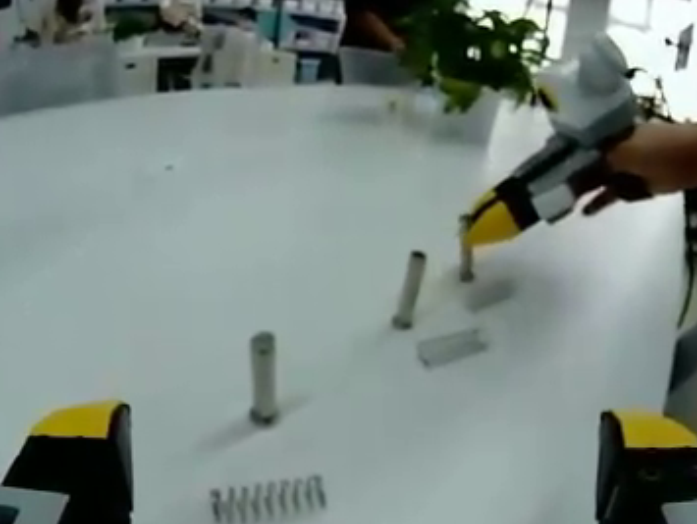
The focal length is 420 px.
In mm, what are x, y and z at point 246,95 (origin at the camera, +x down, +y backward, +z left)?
(-459, -1072, 292)

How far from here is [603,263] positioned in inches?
16.27

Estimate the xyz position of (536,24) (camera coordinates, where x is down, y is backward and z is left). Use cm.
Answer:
(-51.1, -73.0, -40.8)

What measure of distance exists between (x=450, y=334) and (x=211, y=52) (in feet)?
9.372

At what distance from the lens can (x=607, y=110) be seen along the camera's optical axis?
0.248 m

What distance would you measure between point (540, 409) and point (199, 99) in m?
1.025

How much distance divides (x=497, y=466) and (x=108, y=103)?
1088 millimetres

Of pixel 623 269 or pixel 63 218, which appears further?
pixel 623 269

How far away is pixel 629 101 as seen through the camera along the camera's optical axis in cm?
24.1

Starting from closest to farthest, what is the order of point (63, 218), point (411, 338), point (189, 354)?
point (189, 354)
point (411, 338)
point (63, 218)

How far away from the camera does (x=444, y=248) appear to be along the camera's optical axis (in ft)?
1.340

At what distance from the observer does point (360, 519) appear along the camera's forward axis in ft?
0.549

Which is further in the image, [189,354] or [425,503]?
[189,354]

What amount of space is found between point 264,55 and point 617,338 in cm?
305.3

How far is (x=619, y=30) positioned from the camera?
11.408 feet

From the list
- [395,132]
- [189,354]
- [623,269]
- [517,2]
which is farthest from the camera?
[517,2]

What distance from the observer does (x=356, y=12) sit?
1.296 m

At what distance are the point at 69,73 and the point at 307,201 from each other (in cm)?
91.4

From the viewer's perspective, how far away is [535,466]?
19.5cm

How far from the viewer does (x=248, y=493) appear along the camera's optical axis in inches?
6.76

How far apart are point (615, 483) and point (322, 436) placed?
0.162m

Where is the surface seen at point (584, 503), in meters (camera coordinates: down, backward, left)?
(0.134, -0.170, -0.122)

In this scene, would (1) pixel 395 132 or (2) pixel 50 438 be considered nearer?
(2) pixel 50 438
